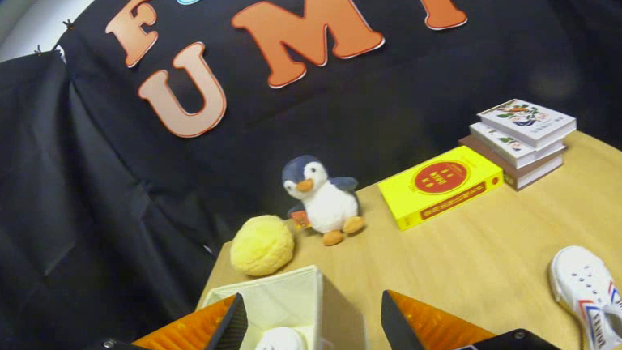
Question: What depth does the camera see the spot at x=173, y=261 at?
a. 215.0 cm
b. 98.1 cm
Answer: b

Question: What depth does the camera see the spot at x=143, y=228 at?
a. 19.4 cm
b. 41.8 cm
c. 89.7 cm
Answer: c

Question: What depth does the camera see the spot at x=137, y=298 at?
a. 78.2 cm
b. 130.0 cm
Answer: a

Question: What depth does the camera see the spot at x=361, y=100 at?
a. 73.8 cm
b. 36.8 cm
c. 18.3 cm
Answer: a

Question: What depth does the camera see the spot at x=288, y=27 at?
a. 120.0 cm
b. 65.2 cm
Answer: b

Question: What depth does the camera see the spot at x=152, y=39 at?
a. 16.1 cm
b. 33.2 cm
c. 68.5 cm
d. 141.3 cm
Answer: c

